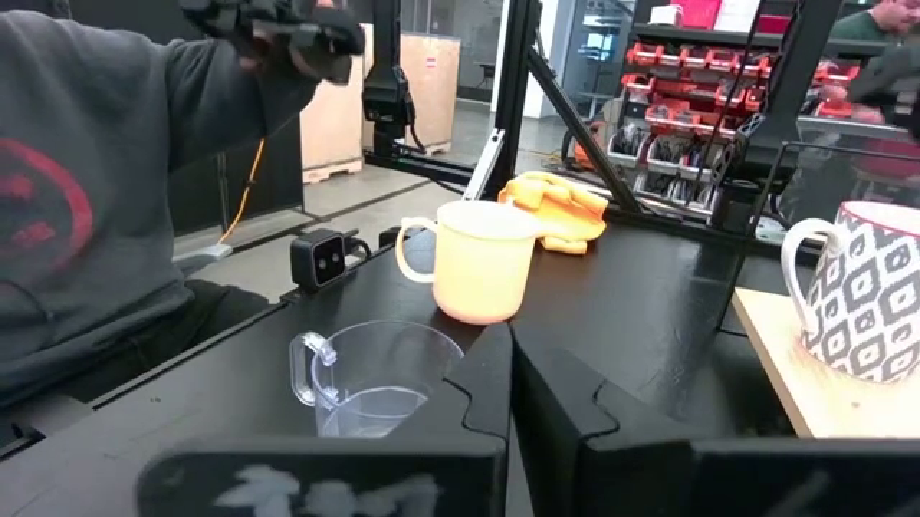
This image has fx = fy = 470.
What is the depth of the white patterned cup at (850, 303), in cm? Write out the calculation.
Actual size ≈ 11.7 cm
Endpoints: (850, 201), (850, 374)
Size in the image = 374 - 201 = 173 px
Distance from the camera = focal length × actual size / size in the image = 470 × 11.7 / 173 = 31.8 cm
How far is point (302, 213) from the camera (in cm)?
303.4
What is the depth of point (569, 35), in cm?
432.7
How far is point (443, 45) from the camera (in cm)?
373.2
